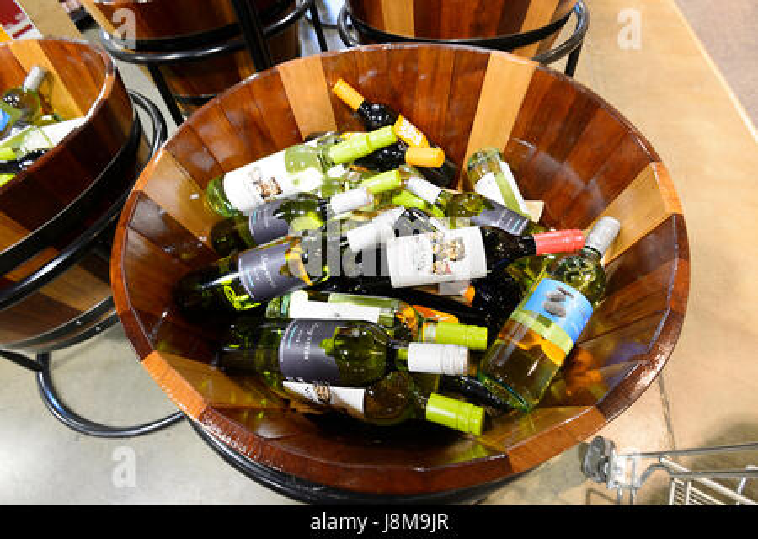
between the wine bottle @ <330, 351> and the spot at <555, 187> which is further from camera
The spot at <555, 187>.
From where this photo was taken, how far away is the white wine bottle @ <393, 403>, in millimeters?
633 mm.
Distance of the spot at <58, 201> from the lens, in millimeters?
728 mm.
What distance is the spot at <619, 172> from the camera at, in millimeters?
675 mm.
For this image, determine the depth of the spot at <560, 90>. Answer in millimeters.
726 mm.
